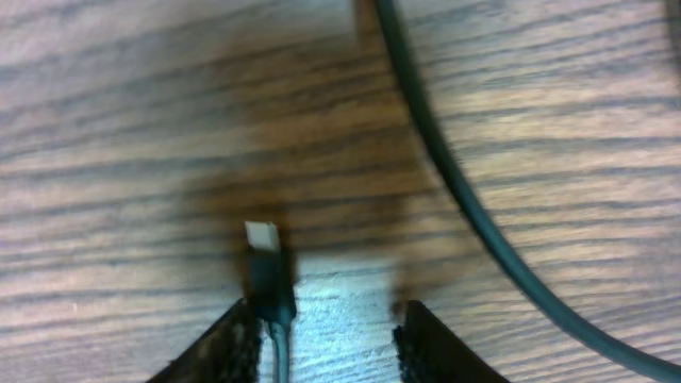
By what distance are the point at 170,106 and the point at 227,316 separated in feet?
0.16

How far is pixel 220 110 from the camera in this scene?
0.08m

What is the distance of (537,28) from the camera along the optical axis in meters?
0.08

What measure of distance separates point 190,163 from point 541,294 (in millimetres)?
105

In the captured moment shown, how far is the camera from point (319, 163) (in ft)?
0.28

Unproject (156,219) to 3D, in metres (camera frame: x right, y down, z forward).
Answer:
(-0.046, 0.008, 0.088)

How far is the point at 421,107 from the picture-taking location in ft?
0.27

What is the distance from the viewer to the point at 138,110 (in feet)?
0.26

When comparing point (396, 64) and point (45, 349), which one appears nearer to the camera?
point (396, 64)

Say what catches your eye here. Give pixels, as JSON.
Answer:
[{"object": "black cable", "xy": [458, 182]}]

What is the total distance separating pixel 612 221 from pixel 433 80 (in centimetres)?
6.7

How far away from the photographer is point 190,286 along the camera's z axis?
0.312 ft

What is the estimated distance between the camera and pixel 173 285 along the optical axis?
95 millimetres

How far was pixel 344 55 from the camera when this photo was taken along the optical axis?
0.253 ft

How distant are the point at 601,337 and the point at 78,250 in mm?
158

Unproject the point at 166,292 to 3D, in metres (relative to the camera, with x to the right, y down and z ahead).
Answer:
(-0.047, 0.028, 0.095)
